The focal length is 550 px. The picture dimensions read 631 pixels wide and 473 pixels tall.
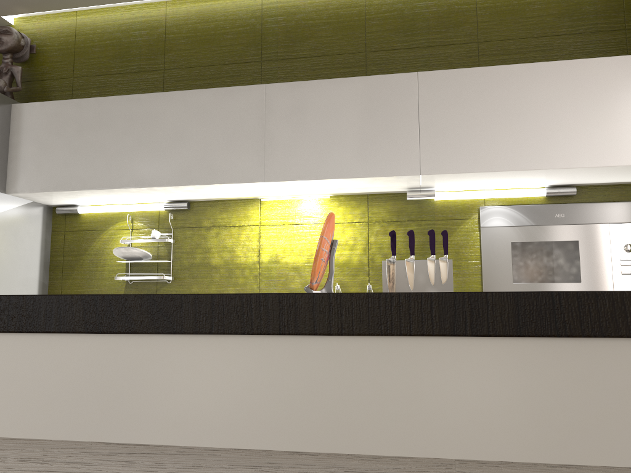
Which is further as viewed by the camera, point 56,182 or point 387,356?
point 56,182

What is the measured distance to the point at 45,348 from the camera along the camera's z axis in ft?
2.48

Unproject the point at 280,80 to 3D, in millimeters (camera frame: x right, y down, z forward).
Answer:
(-172, -768, 2697)

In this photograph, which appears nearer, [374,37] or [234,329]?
[234,329]

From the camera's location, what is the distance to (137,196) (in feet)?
8.46

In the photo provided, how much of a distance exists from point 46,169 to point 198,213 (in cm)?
71

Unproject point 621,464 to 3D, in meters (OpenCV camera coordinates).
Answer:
(0.34, 0.25, 0.61)

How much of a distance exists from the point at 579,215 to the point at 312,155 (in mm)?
1174

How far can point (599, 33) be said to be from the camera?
2.44 metres

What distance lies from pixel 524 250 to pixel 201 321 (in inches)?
77.5

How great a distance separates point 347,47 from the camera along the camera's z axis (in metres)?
2.65

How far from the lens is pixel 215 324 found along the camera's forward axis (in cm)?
71

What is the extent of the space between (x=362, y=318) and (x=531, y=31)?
2.29 m

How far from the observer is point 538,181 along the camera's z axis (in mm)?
2290

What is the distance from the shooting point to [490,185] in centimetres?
236

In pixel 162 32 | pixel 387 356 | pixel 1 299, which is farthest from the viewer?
pixel 162 32

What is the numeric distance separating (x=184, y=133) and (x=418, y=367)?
1961 millimetres

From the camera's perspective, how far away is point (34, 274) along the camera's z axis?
270cm

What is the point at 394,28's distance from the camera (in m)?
2.62

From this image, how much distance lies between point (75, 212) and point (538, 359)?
2.62 m

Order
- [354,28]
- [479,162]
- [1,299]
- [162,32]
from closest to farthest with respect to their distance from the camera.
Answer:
1. [1,299]
2. [479,162]
3. [354,28]
4. [162,32]

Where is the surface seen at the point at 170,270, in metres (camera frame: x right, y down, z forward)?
(-0.71, 0.16, 2.67)

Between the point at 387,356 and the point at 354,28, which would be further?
the point at 354,28
